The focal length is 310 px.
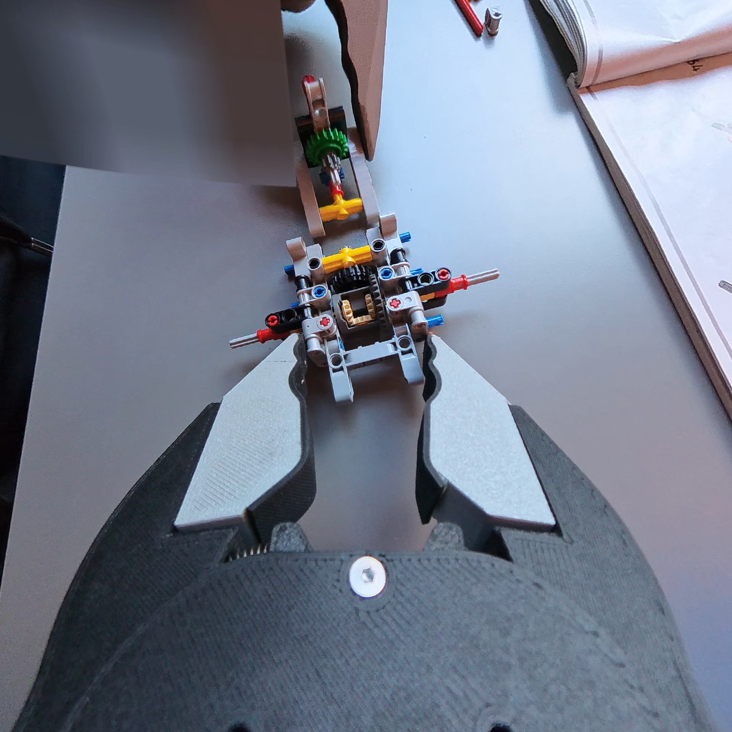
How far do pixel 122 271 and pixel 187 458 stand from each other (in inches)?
6.66

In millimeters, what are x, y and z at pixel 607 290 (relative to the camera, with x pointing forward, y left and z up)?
(161, -126, 39)

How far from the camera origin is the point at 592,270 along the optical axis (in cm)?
16.4

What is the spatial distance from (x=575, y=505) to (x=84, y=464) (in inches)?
8.34

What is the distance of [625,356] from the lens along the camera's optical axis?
15.3 centimetres

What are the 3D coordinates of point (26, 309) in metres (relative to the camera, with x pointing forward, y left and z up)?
(0.201, 0.222, 0.037)

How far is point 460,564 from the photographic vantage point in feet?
0.168

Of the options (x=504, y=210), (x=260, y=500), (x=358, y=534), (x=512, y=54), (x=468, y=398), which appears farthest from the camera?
(x=512, y=54)

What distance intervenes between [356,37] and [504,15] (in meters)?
0.148

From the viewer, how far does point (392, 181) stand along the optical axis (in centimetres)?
18.6

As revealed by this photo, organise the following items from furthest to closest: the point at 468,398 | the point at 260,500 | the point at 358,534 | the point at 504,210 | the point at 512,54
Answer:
the point at 512,54 → the point at 504,210 → the point at 358,534 → the point at 468,398 → the point at 260,500

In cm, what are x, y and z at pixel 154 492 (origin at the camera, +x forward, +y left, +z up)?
(6.7, 4.6, -2.7)

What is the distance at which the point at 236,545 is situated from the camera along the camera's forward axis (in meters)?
0.060

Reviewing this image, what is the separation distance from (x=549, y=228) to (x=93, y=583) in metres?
0.221

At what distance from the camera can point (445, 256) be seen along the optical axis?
0.172 m

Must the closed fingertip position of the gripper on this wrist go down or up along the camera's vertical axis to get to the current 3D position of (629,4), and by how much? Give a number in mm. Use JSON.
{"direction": "up", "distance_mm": 202}

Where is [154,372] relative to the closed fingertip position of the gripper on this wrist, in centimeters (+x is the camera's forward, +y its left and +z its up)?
(1.5, 11.5, -1.7)

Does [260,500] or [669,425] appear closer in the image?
[260,500]

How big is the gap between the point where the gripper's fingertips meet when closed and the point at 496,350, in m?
0.068

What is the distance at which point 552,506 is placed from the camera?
0.213ft

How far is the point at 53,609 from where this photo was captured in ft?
0.469

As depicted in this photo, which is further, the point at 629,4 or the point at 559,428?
the point at 629,4

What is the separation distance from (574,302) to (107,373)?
0.835 ft

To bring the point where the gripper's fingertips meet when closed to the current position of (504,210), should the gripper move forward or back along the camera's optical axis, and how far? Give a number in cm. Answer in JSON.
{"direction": "forward", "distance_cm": 2.3}

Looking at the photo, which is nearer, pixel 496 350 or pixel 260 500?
pixel 260 500

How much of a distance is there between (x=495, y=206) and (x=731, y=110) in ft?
0.472

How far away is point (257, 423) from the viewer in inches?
3.34
